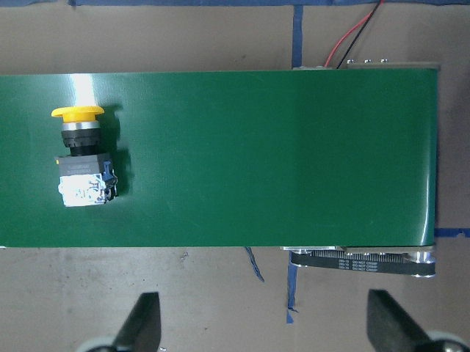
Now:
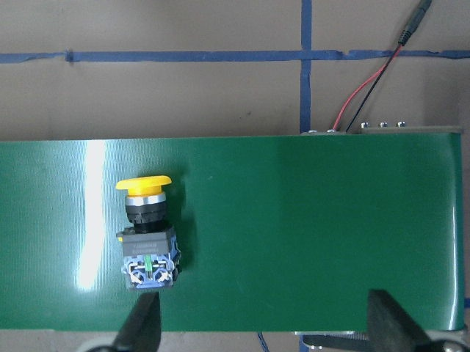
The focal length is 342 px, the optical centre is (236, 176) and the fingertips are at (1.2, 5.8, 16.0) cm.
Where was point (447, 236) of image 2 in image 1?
[421, 162]
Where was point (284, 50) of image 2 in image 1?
out of view
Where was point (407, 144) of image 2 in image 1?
[387, 79]
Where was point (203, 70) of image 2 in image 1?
[199, 14]
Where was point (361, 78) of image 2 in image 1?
[350, 23]
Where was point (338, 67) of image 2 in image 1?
[329, 12]
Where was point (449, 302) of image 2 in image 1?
[420, 221]
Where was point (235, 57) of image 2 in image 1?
[231, 2]
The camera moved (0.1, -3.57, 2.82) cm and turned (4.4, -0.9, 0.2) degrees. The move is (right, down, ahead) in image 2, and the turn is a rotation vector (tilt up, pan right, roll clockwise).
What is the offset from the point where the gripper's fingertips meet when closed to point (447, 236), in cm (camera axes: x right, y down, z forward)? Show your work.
In image 1: (421, 162)
Lens distortion: small
Without the rotation = (421, 162) rotated by (-4.4, 0.9, -0.2) degrees = (428, 188)
Disparity in y = 188 - 236 = -48 px
Pixels from centre = 188 - 176 = 12 px
Depth = (focal length * move down - pixels from centre * move ahead) / disparity = (342 * (-3.57) - 12 * 2.82) / (-48) = (-1220.94 - 33.84) / (-48) = -1254.78 / (-48) = 26.1 cm
Right of the camera = (x - centre x) * depth / focal length = (447 - 236) * 26.1 / 342 = 16.1 cm
Down from the camera = (y - centre y) * depth / focal length = (236 - 176) * 26.1 / 342 = 4.6 cm
Offset = (right, down, depth) - fingertips = (16.1, 4.6, 26.1) - (1.2, 5.8, 16.0) = (14.9, -1.2, 10.1) cm
Is that point where the fingertips would close? no
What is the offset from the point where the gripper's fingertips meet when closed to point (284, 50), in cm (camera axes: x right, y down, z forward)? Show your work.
In image 1: out of view, so can't triangulate
Estimated depth: about 33.8 cm
Right of the camera = (x - centre x) * depth / focal length = (284 - 236) * 33.8 / 342 = 4.7 cm
Down from the camera = (y - centre y) * depth / focal length = (50 - 176) * 33.8 / 342 = -12.5 cm
Offset = (right, down, depth) - fingertips = (4.7, -12.5, 33.8) - (1.2, 5.8, 16.0) = (3.5, -18.3, 17.8) cm
Is that point where the fingertips would close? no
